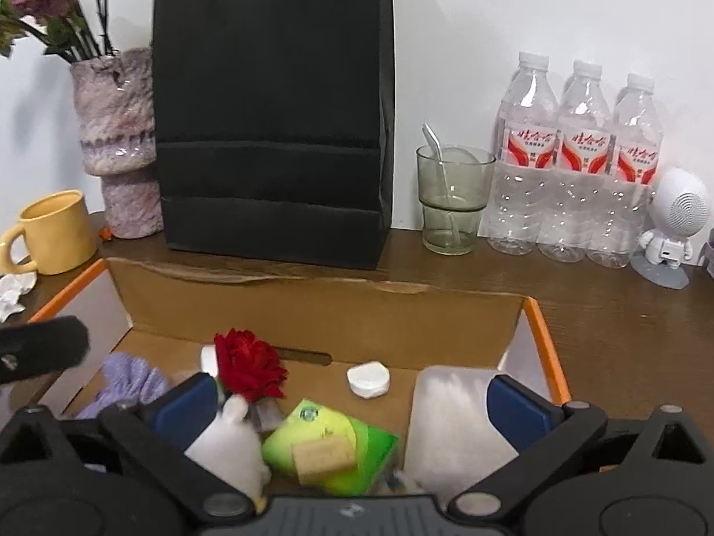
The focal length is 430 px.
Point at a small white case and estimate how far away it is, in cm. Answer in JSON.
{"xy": [369, 380], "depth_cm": 28.6}
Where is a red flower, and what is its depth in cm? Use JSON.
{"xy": [249, 366], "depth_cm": 26.6}
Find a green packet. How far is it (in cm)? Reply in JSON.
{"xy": [364, 449], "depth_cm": 22.6}
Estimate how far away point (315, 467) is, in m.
0.202
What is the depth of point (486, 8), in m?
0.392
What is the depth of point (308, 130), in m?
0.391
